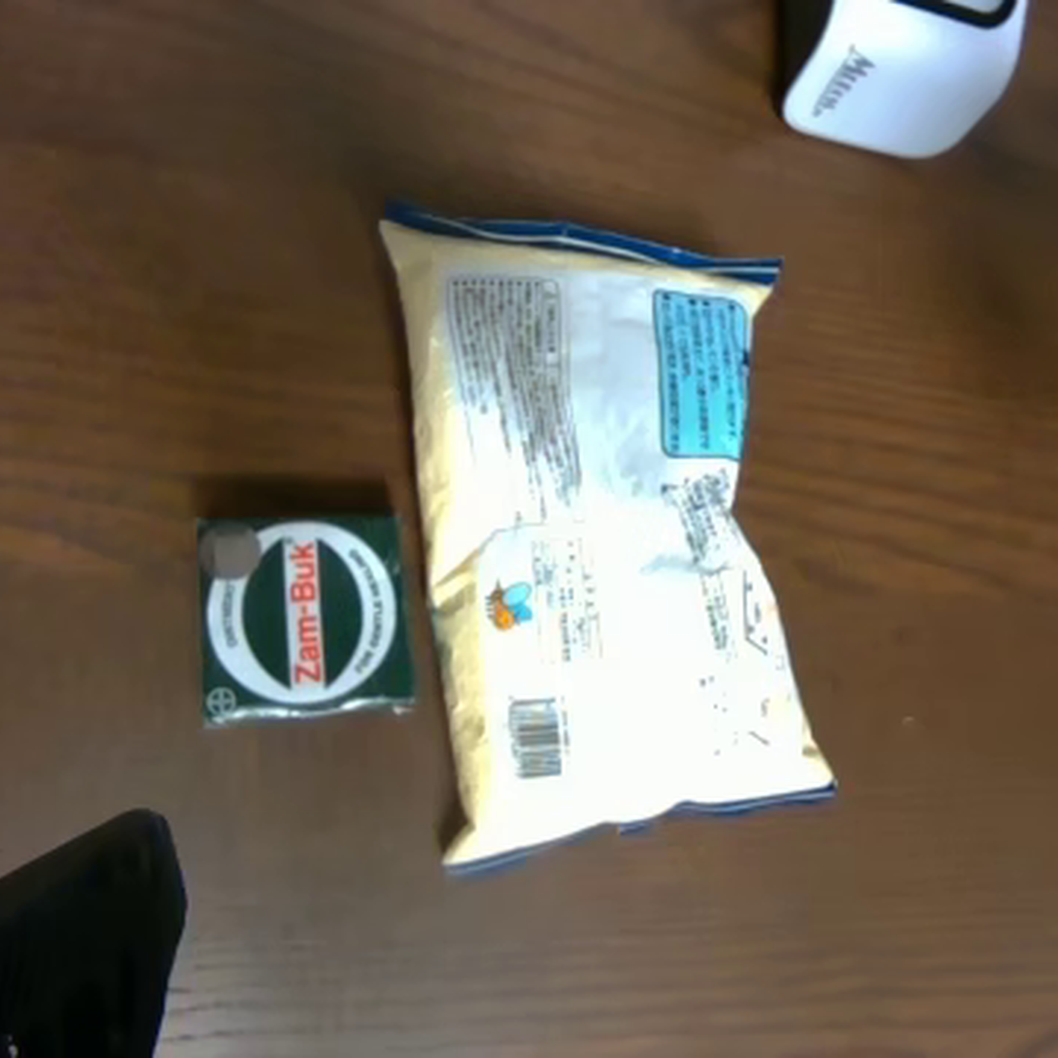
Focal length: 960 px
1. Am I right that the small green square Zam-Buk tin is wider than 12 cm?
(1) No (2) Yes
1
2. Estimate the distance that separates the snack bag at column 630, row 721 and the small green square Zam-Buk tin at column 304, row 574.
(1) 11.2 cm (2) 6.4 cm
1
